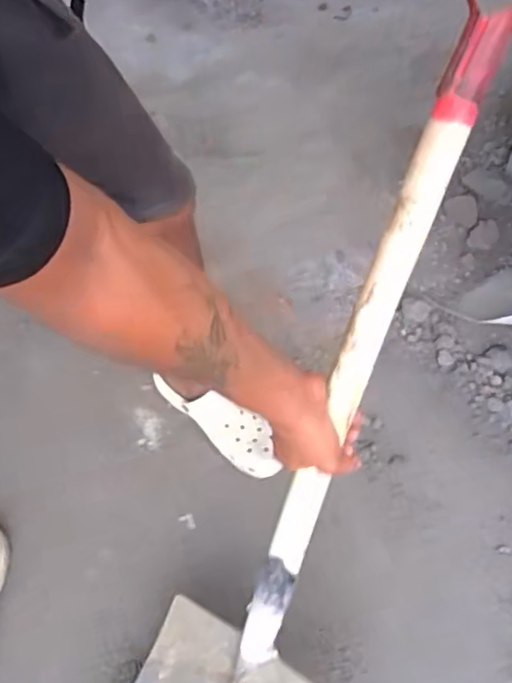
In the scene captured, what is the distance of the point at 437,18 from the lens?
71.94 inches

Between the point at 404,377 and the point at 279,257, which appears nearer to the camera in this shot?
the point at 404,377

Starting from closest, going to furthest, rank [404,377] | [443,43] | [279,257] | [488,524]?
[488,524]
[404,377]
[279,257]
[443,43]

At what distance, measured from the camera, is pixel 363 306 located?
1.715 feet

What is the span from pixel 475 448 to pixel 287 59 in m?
1.216

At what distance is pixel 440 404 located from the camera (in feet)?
3.225

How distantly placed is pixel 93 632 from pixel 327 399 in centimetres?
50.7

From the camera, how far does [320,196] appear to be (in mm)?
1290

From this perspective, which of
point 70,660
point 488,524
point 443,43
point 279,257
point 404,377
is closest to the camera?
point 70,660

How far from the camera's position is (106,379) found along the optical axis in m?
1.009

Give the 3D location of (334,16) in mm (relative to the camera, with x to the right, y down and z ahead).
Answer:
(229, -939, 1821)

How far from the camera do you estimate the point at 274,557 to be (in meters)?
0.595

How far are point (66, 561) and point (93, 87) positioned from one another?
0.643 m

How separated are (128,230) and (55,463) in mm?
677

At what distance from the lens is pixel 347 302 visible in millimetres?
1127

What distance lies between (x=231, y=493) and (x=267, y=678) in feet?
0.917

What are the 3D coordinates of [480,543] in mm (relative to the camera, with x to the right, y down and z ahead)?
(318, 289, 850)

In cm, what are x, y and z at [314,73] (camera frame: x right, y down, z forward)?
(15.3, -69.6, 162.8)

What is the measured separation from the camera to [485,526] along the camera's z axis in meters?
0.860

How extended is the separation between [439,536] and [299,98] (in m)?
1.152

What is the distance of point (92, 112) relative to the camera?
506mm

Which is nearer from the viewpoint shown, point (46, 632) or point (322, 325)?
point (46, 632)
